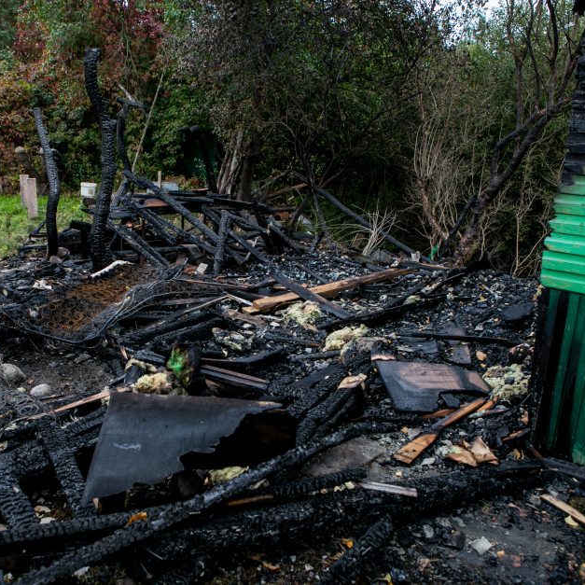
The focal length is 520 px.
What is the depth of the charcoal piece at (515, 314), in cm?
578.5
